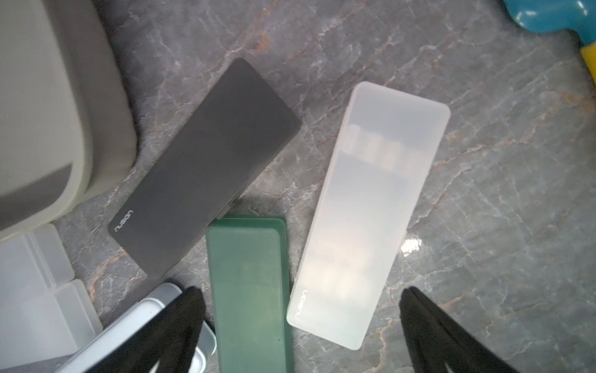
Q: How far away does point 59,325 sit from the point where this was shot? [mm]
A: Around 227 mm.
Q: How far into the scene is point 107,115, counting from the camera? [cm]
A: 16.6 cm, roughly.
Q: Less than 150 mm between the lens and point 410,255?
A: no
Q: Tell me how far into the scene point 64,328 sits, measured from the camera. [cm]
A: Looks like 22.6 cm.
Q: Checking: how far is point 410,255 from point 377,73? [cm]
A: I'd say 14.8 cm.
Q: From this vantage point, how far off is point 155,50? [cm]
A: Depth: 19.1 cm.
